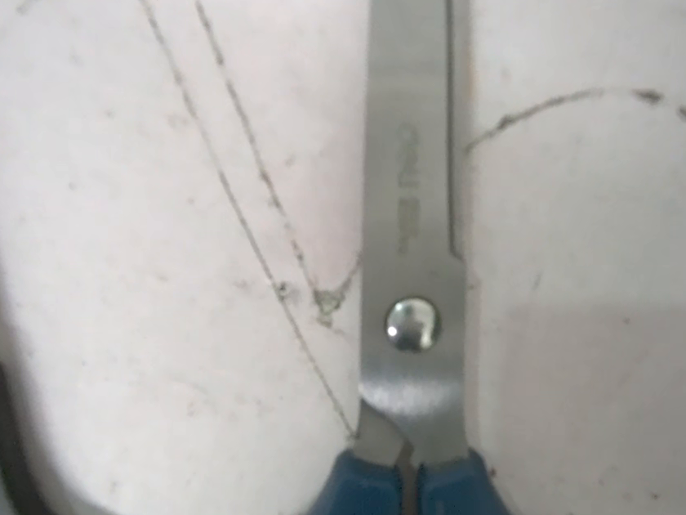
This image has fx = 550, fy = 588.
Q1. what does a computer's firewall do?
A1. filters network traffic

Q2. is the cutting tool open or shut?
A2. shut

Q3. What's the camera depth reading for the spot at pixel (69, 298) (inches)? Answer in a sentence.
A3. The spot at pixel (69, 298) sits about 3.3 inches away.

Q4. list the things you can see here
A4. scissors, marked white surface, dark edge at lower left

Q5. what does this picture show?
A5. a pair of metal scissors with blue handles lies on a white surface with dark lines and marks on it.

